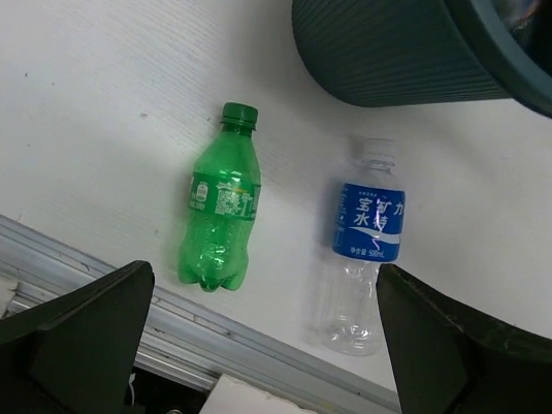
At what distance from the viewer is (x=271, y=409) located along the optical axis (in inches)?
16.72

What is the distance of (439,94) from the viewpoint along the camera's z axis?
0.267 meters

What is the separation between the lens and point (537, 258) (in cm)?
50.8

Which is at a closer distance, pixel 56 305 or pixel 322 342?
pixel 56 305

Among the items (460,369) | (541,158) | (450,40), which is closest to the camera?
(460,369)

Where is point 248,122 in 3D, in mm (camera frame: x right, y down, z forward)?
(-23, -71, 346)

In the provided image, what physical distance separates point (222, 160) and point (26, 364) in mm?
267

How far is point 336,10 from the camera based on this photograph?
11.42 inches

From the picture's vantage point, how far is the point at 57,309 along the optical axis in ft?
0.316

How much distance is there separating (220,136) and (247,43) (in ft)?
0.324

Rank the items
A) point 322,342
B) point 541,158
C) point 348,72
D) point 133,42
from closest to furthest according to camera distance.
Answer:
1. point 348,72
2. point 133,42
3. point 322,342
4. point 541,158

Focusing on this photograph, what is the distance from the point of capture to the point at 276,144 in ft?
1.305

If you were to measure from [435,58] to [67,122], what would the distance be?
292mm

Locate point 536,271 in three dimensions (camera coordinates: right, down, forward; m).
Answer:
(0.333, 0.082, 0.510)

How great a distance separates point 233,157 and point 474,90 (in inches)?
7.22

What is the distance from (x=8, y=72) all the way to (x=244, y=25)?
0.201m

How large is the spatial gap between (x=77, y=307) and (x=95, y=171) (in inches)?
11.28

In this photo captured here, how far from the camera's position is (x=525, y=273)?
0.505m

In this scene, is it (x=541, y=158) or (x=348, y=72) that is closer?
(x=348, y=72)

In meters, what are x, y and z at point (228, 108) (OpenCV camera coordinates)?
(-0.040, -0.082, 0.343)

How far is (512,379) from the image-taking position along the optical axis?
0.062m

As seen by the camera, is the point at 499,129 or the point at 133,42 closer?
the point at 133,42

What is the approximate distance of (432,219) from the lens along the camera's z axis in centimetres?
45.8
